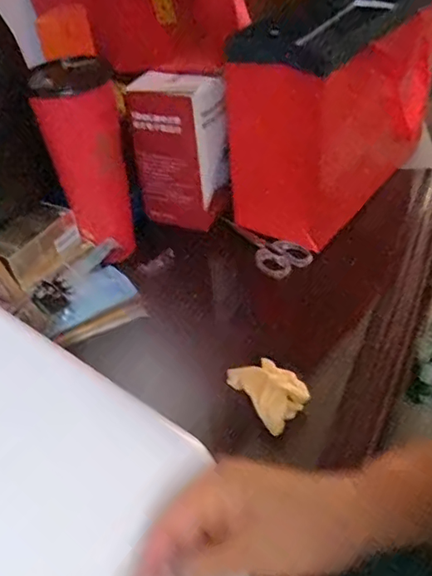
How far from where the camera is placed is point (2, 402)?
1.194 ft

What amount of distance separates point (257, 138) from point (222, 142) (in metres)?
0.39

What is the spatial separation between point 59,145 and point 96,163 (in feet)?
0.16

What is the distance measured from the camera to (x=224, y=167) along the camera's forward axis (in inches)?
28.16

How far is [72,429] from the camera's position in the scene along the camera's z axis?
1.216 ft

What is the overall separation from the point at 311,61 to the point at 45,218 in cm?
64.0

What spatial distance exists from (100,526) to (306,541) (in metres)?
0.14

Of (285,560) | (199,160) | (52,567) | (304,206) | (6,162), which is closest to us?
(285,560)

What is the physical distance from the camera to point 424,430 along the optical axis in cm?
109.1

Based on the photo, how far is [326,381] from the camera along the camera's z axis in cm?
113.7

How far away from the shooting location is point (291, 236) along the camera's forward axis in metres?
1.09

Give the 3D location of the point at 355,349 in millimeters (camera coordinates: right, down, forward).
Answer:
(280, 123, 1110)

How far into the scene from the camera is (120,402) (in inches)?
15.64

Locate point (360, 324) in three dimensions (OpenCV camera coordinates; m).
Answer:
(0.284, 0.072, 1.089)

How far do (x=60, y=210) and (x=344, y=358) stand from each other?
683 millimetres

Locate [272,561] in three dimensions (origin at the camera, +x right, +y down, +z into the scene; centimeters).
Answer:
(3.1, 15.1, 29.9)

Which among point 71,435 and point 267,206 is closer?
point 71,435

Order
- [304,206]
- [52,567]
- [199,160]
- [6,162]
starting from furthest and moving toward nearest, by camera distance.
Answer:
[304,206] → [199,160] → [6,162] → [52,567]

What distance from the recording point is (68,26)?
680 millimetres

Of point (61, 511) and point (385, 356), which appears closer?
point (61, 511)

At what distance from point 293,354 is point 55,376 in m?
0.80

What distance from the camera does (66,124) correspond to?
63.2cm

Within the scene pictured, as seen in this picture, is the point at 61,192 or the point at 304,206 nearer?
the point at 61,192
